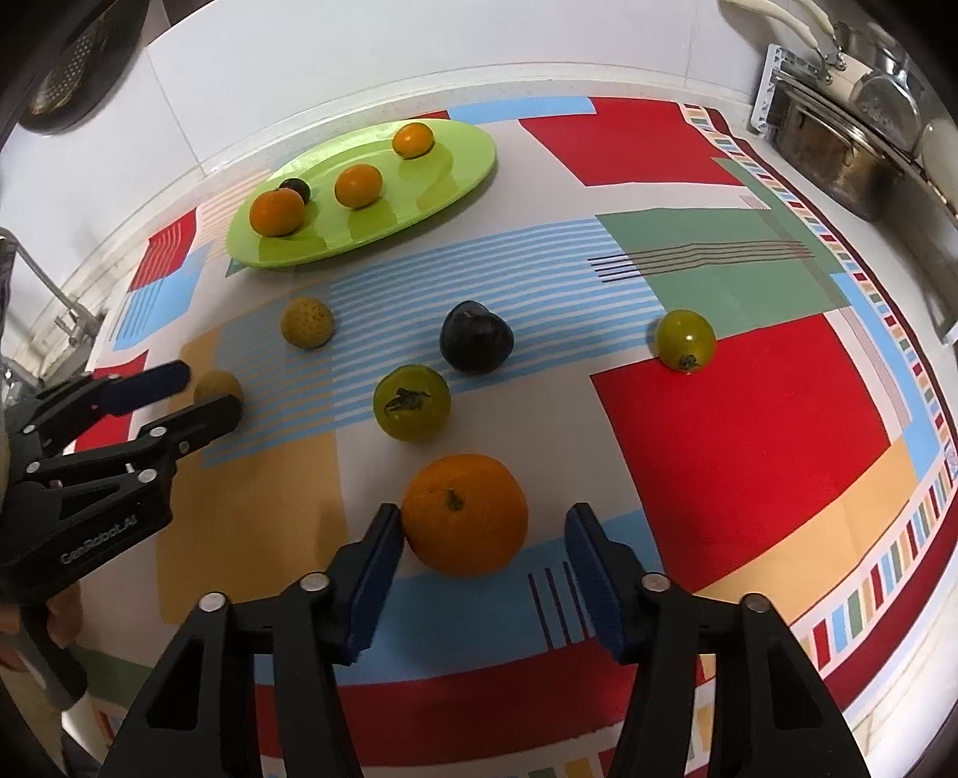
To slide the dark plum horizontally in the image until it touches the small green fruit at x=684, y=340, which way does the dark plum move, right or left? Right.
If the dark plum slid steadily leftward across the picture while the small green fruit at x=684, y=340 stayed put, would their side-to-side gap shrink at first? No.
